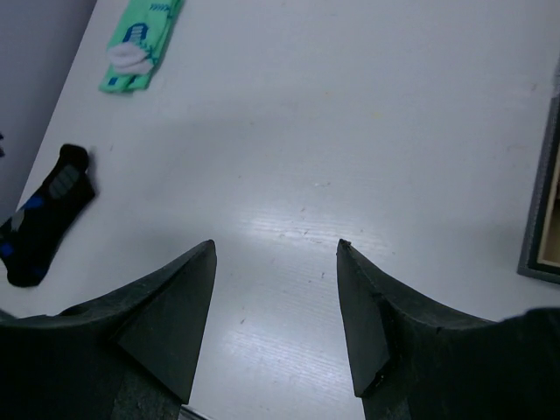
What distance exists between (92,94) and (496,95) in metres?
0.668

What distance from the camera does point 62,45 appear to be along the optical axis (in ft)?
2.430

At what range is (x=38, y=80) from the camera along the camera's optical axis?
2.320ft

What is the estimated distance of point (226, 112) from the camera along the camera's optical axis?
490mm

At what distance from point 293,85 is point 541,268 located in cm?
33.9

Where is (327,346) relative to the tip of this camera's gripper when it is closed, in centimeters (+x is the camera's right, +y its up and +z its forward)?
(4.6, -12.1, 19.6)

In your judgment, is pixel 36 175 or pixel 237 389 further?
pixel 36 175

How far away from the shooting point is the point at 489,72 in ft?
1.149

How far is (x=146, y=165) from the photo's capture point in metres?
0.533

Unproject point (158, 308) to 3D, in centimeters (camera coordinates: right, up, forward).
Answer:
(-3.2, -2.5, 8.6)

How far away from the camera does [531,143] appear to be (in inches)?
12.46

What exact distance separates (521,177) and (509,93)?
8.9 cm

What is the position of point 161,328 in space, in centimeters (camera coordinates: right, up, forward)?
(-3.2, -3.1, 8.8)

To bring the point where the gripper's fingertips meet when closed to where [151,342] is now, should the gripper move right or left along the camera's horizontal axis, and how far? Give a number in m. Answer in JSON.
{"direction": "left", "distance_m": 0.027}

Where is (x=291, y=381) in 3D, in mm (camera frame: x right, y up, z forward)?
(5, -178, 351)

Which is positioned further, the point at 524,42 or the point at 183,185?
the point at 183,185

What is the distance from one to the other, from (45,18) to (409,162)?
80.2cm

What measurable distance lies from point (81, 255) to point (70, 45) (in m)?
0.511

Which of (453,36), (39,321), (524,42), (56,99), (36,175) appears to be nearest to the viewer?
(39,321)

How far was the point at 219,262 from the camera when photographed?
427mm

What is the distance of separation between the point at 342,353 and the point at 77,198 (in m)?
0.475

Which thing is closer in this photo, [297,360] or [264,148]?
[297,360]

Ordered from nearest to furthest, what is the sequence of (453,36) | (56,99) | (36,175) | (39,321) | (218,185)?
(39,321) → (453,36) → (218,185) → (36,175) → (56,99)

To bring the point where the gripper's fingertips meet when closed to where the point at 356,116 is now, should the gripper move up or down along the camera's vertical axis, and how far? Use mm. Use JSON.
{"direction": "up", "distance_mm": 125}

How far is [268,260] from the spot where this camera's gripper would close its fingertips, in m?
0.254

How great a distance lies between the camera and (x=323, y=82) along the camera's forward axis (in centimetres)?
43.4

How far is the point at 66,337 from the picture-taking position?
2.03 inches
